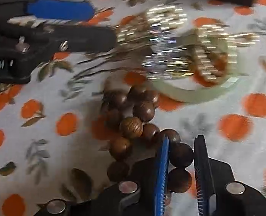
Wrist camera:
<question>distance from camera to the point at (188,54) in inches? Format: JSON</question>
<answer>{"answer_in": 7.4}</answer>
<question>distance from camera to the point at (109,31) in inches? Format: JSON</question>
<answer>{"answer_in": 5.9}</answer>
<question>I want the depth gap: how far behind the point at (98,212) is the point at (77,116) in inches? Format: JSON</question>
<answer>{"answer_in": 4.2}</answer>
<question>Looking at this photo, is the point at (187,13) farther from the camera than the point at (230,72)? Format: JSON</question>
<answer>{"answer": true}</answer>
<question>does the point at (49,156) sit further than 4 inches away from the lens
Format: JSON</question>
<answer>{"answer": true}</answer>
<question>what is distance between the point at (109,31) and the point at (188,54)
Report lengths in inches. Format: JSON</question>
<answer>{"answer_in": 2.9}</answer>
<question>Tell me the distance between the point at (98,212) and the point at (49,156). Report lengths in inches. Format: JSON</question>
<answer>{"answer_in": 4.1}</answer>
